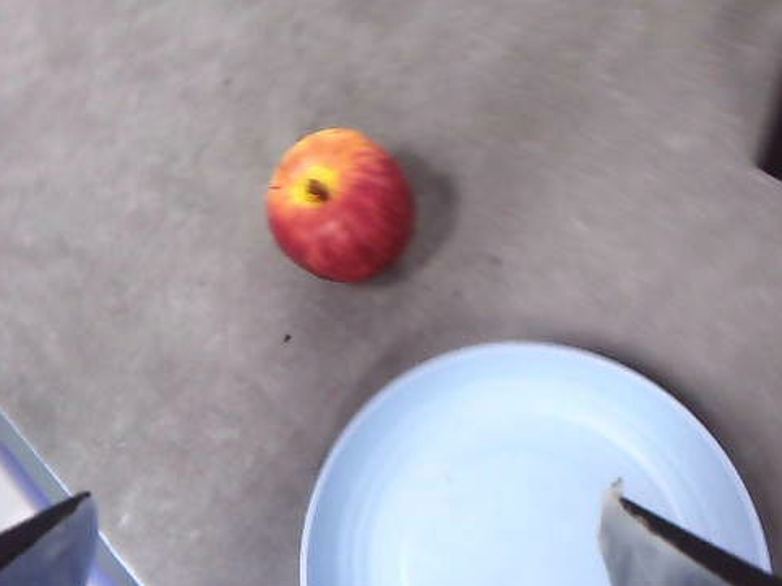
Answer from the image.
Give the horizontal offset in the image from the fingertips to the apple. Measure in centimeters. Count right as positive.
-0.7

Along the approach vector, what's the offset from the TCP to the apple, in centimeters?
23.5

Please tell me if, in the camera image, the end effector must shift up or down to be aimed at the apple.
up

